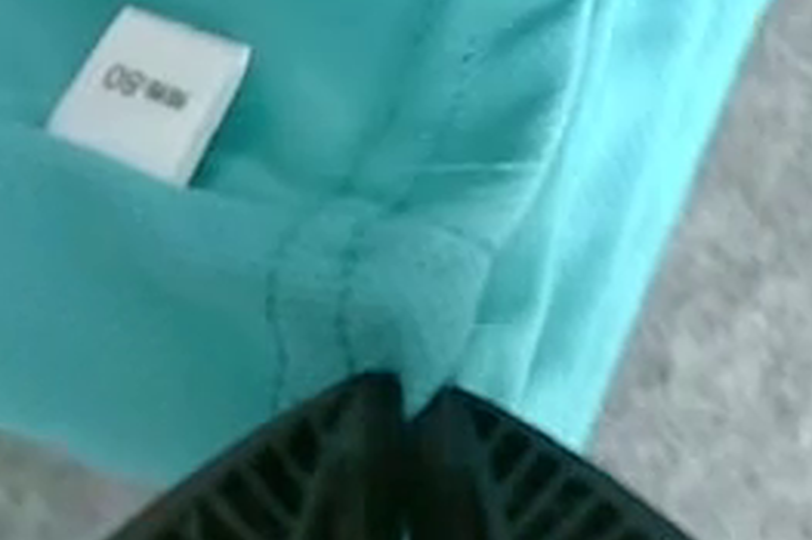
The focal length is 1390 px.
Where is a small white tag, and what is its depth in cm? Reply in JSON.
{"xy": [146, 100], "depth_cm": 15.1}
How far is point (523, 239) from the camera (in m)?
0.15
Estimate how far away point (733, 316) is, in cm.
17.5
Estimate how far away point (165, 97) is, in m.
0.15
